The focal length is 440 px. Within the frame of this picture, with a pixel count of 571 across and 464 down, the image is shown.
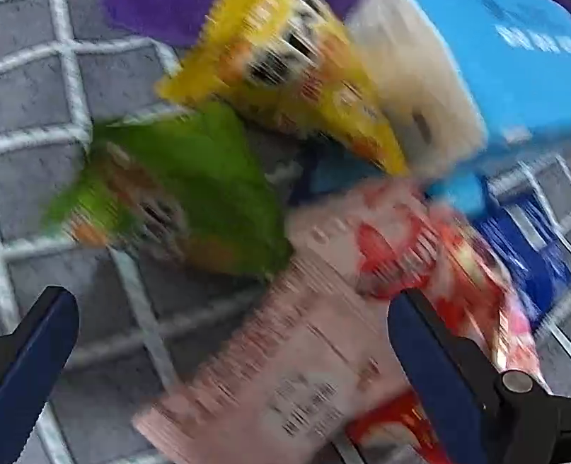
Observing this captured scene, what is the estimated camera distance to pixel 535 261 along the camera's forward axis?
0.177 meters

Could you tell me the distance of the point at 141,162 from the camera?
8.8 cm

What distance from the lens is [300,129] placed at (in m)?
0.155

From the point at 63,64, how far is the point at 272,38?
87mm

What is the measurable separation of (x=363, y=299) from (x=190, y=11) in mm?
124

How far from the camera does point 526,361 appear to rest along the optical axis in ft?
0.488

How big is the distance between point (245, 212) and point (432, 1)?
116 mm

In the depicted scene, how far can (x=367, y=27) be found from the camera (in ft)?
0.577

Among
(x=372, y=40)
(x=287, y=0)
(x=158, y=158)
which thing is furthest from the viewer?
(x=372, y=40)

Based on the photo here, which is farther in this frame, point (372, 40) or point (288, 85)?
point (372, 40)

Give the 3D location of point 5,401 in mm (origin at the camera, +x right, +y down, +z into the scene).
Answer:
(-50, 34, 65)

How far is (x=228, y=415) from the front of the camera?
4.86 inches

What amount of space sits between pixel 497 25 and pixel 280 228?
0.132 m

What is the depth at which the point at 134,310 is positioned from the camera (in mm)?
133

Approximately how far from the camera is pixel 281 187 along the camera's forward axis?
0.166m

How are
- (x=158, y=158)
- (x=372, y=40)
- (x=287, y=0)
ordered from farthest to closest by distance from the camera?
(x=372, y=40)
(x=287, y=0)
(x=158, y=158)

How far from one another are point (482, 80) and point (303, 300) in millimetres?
101

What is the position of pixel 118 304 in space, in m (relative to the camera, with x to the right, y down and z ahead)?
(-0.053, 0.024, 0.132)

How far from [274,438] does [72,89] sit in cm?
14.4

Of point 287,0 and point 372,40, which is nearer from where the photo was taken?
point 287,0

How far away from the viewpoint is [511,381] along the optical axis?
0.249 feet

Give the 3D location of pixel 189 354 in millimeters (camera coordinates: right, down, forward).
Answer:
(-30, 40, 134)

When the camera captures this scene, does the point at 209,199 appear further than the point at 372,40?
No
